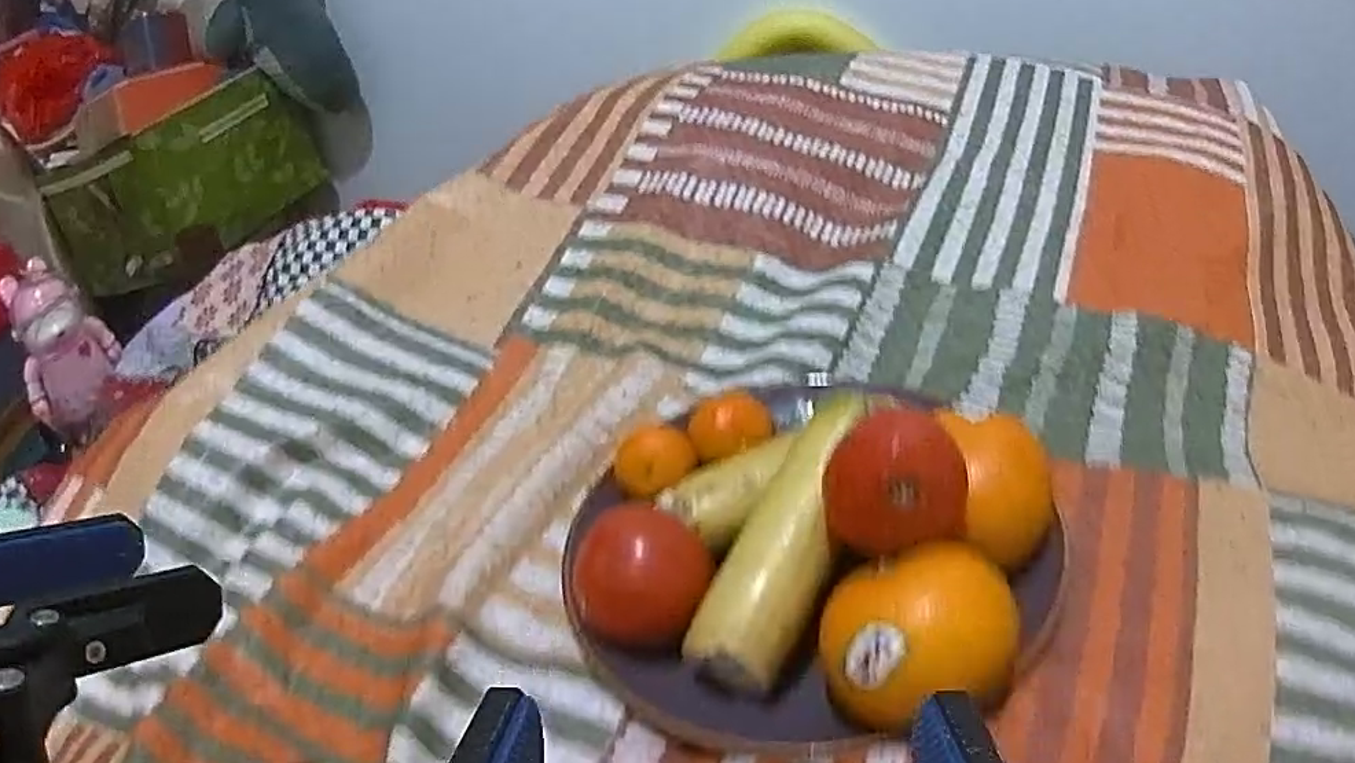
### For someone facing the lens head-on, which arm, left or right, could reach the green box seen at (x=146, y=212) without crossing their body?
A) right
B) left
A

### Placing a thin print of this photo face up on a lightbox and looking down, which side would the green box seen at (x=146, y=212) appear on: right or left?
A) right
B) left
B

